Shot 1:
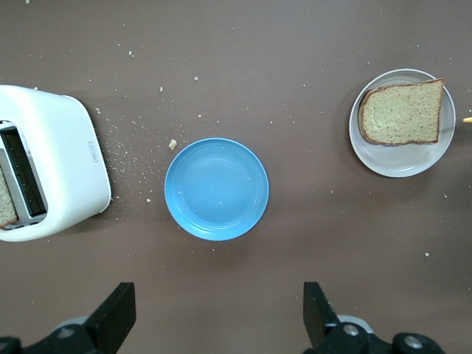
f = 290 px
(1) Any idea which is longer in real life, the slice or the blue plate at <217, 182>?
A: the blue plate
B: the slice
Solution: A
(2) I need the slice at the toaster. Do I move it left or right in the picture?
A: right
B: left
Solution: B
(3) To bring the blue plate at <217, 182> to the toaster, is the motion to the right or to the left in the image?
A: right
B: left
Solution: B
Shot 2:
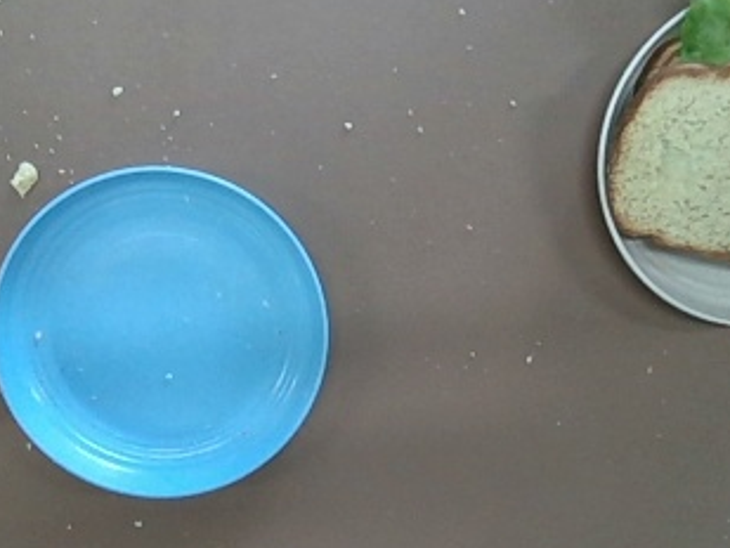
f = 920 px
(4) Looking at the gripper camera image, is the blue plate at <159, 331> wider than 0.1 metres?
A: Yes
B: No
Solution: A
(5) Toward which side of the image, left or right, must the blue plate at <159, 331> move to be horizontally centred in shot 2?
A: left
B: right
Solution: B
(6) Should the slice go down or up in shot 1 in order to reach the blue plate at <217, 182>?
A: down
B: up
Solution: A
